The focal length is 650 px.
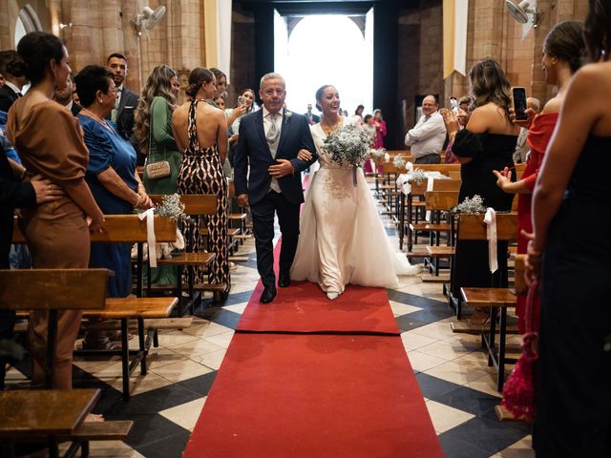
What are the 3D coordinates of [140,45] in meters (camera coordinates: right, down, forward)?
(-3.82, -4.27, 15.16)

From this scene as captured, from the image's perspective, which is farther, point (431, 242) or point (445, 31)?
point (445, 31)

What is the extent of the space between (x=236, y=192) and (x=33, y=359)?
3034mm

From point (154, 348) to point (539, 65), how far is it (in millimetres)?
11079

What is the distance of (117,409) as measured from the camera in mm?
3822

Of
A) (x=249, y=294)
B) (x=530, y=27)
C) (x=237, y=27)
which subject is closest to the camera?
(x=249, y=294)

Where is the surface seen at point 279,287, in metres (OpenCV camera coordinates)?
(-0.27, 0.60, 6.64)

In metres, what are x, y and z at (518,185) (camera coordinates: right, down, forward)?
(1.16, -0.24, 3.54)

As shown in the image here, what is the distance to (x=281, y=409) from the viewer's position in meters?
3.76

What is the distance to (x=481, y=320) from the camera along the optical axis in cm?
525

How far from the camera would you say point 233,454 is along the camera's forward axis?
10.5 ft

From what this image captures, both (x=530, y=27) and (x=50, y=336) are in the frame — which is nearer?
(x=50, y=336)

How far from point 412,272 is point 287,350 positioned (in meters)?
2.95

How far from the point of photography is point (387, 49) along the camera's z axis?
2492 centimetres

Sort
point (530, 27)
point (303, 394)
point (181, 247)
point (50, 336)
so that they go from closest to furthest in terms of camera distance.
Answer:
point (50, 336)
point (303, 394)
point (181, 247)
point (530, 27)

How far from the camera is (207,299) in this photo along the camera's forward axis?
6.41m

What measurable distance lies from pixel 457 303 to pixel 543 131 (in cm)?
245

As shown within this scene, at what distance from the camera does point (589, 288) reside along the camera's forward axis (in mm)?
2014

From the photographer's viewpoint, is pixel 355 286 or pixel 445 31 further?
pixel 445 31

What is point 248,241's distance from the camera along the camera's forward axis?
9781 millimetres

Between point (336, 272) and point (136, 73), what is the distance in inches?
378

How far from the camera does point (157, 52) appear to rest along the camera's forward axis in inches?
643

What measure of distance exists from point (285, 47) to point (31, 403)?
2743 centimetres
